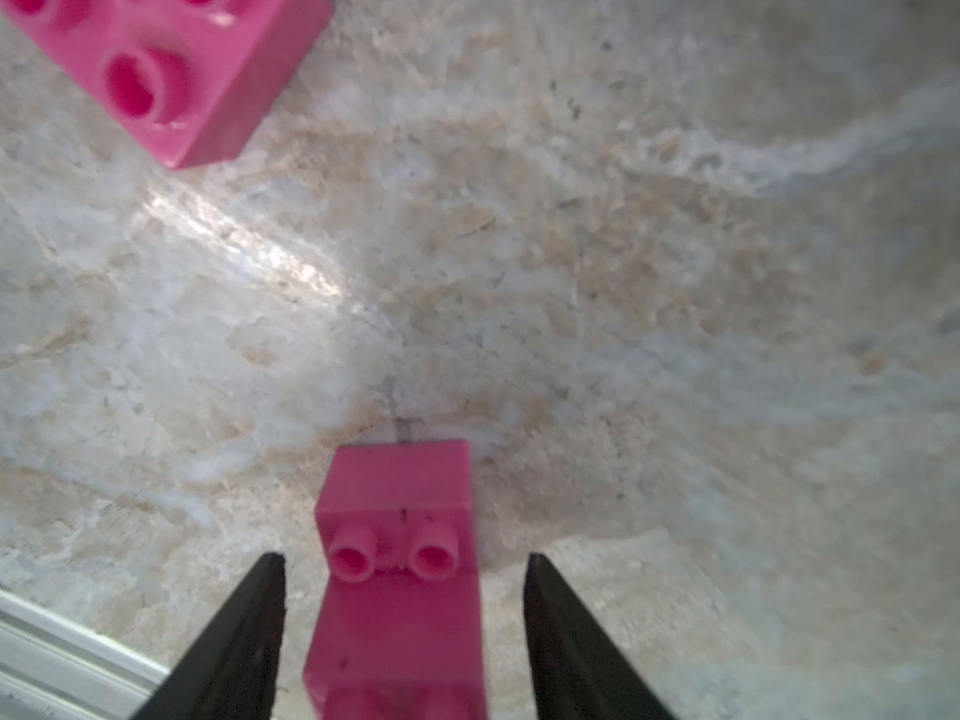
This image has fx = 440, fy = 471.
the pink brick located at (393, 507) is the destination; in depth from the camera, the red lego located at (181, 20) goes farther
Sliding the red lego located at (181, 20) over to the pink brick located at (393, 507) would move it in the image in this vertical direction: down.
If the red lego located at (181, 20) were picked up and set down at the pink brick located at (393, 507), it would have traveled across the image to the right.
